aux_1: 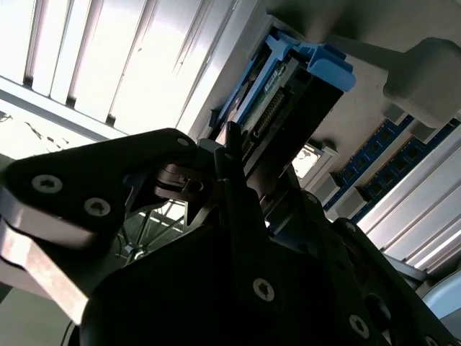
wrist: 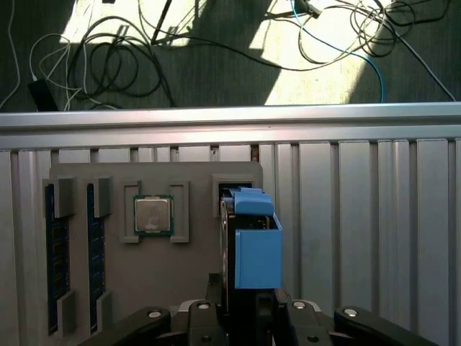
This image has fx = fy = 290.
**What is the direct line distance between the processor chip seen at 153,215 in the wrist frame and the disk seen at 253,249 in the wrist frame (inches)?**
6.5 in

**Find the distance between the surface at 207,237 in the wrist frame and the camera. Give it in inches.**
10.8 in

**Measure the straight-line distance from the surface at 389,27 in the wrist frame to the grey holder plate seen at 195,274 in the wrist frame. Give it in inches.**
49.6 in

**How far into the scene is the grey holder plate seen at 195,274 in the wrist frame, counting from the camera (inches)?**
10.9 in

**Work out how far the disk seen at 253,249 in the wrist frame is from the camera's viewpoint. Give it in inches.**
4.7 in

